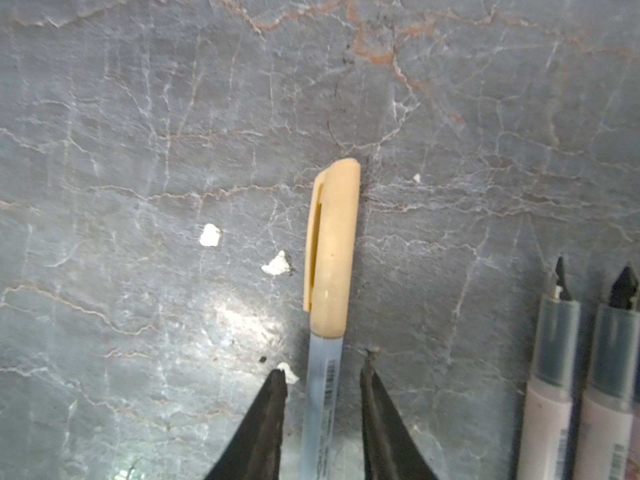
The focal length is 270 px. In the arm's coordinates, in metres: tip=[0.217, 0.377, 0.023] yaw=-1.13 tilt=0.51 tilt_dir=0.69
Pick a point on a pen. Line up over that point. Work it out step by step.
Pen: at (549, 387)
Going straight down, the gripper lands at: (316, 385)
Offset right in the picture ≈ 0.078 m
Offset up in the picture ≈ 0.001 m
Picture right, in the arm's axes = (cos(yaw), sin(yaw)) = (cos(-1.13), sin(-1.13)) = (0.427, -0.904)
Picture up, in the arm's axes = (-sin(yaw), cos(yaw)) = (0.904, 0.427)
Move = offset right × picture right + offset up × picture up = 0.078 × (0.427, -0.904) + 0.001 × (0.904, 0.427) = (0.034, -0.070) m
Goal = tip + move = (0.217, 0.377) + (0.034, -0.070) = (0.251, 0.307) m
Length of the move = √(0.034² + (-0.070)²) = 0.078 m
Lined up to begin with (within 0.02 m)? 0.078 ≥ 0.02, so no
